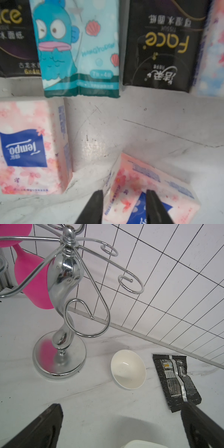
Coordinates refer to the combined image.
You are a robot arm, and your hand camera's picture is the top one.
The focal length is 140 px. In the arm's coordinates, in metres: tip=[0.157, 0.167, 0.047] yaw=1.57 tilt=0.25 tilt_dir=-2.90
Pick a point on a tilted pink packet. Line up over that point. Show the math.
Tilted pink packet: pixel (166, 188)
Going straight down, the gripper lands at: (126, 191)
Gap right in the picture ≈ 0.030 m
Gap up in the picture ≈ 0.003 m
Picture right, in the arm's axes = (cos(yaw), sin(yaw)) = (cos(1.57), sin(1.57)) = (0.001, 1.000)
Picture up, in the arm's axes = (-sin(yaw), cos(yaw)) = (-1.000, 0.001)
Move = gap right × picture right + gap up × picture up = 0.030 × (0.001, 1.000) + 0.003 × (-1.000, 0.001) = (-0.003, 0.030) m
Target = tip + move = (0.157, 0.167) + (-0.003, 0.030) = (0.154, 0.197) m
Length of the move = √((-0.003)² + 0.030²) = 0.030 m
Lined up before moving (within 0.02 m)? 0.030 ≥ 0.02, so no
